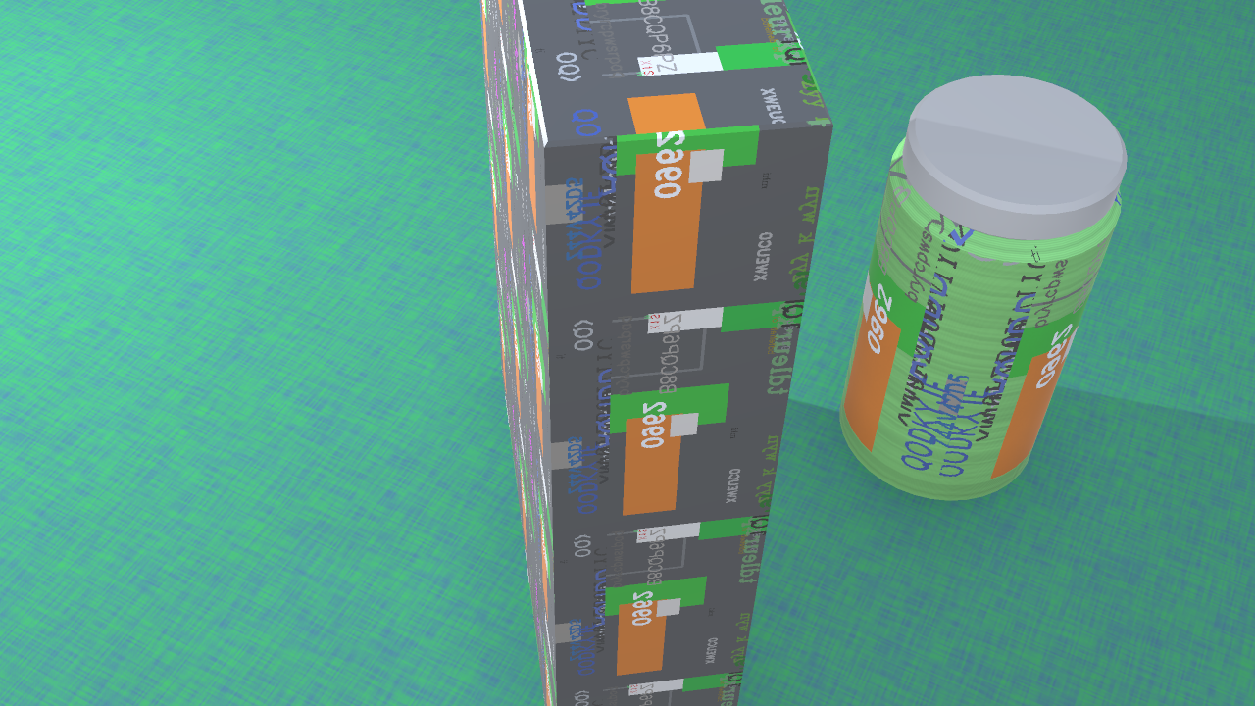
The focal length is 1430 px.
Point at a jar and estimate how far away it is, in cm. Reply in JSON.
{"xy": [978, 281], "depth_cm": 46.8}
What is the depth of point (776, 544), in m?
0.543
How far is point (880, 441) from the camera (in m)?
0.545
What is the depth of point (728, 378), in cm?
31.7
